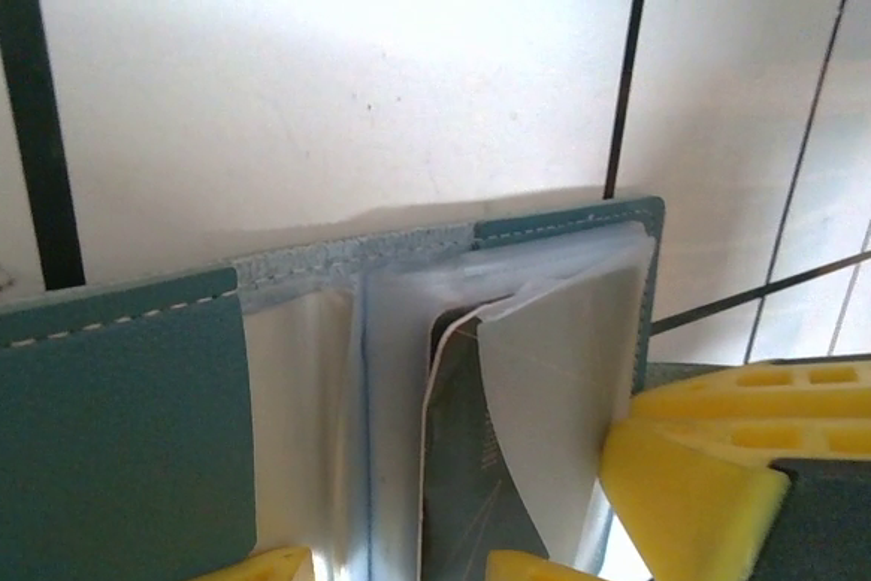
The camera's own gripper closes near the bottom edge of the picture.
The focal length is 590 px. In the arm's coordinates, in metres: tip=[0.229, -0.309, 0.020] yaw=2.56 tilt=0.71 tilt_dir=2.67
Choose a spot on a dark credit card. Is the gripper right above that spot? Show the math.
Dark credit card: pixel (490, 501)
Spot straight below the gripper: (387, 567)
Offset right in the image ≈ 0.019 m
Offset up in the image ≈ 0.007 m
Image right, in the arm's axes = (cos(yaw), sin(yaw)) = (cos(2.56), sin(2.56)) = (-0.836, 0.549)
Image up, in the arm's axes = (-sin(yaw), cos(yaw)) = (-0.549, -0.836)
Move = offset right × image right + offset up × image up = 0.019 × (-0.836, 0.549) + 0.007 × (-0.549, -0.836) = (-0.020, 0.005) m
New position = tip + move = (0.229, -0.309) + (-0.020, 0.005) = (0.209, -0.304) m
Distance to move = √((-0.020)² + 0.005²) = 0.021 m
Lined up (within 0.02 m)? 0.021 ≥ 0.02, so no
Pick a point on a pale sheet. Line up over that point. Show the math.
Pale sheet: pixel (558, 389)
Spot straight below the gripper: (387, 567)
Offset right in the image ≈ 0.038 m
Offset up in the image ≈ 0.023 m
Image right, in the arm's axes = (cos(yaw), sin(yaw)) = (cos(2.56), sin(2.56)) = (-0.836, 0.549)
Image up, in the arm's axes = (-sin(yaw), cos(yaw)) = (-0.549, -0.836)
Move = offset right × image right + offset up × image up = 0.038 × (-0.836, 0.549) + 0.023 × (-0.549, -0.836) = (-0.044, 0.002) m
New position = tip + move = (0.229, -0.309) + (-0.044, 0.002) = (0.185, -0.307) m
Distance to move = √((-0.044)² + 0.002²) = 0.044 m
Already lined up (within 0.02 m)? 0.044 ≥ 0.02, so no
